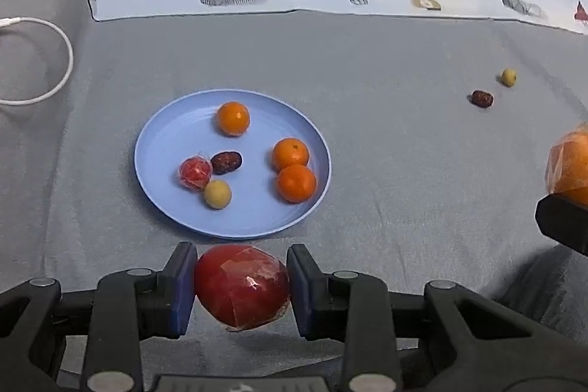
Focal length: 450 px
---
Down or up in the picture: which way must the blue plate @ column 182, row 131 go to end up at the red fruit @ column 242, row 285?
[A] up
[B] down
[B] down
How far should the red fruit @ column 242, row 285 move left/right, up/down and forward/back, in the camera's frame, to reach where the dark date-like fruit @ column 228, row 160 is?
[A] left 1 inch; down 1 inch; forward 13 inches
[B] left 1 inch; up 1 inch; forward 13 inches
[B] left 1 inch; up 1 inch; forward 13 inches
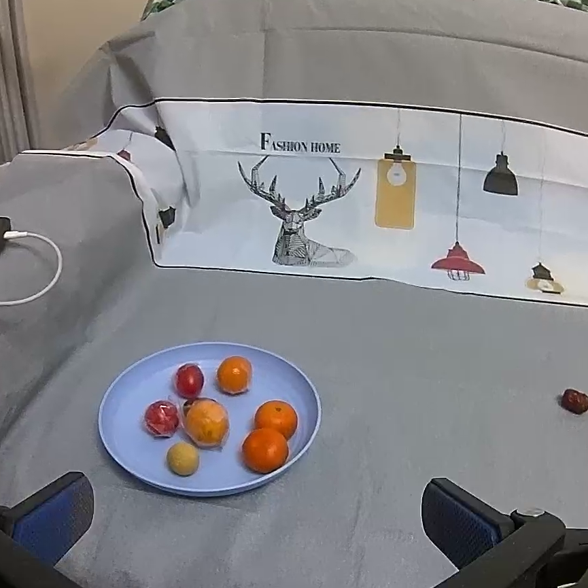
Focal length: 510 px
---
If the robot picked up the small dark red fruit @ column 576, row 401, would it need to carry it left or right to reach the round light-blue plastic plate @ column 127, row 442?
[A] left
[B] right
[A] left
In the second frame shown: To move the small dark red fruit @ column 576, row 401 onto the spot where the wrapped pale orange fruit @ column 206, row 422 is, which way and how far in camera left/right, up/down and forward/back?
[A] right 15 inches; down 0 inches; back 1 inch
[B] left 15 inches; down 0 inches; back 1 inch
[B] left 15 inches; down 0 inches; back 1 inch
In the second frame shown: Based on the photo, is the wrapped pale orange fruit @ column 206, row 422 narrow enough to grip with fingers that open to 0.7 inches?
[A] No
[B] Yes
[A] No
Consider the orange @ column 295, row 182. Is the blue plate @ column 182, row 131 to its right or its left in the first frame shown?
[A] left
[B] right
[A] left
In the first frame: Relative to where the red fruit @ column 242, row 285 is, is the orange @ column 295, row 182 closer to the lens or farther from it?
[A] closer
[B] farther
[B] farther
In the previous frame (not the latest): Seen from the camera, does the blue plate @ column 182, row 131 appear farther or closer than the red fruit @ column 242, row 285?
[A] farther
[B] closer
[A] farther
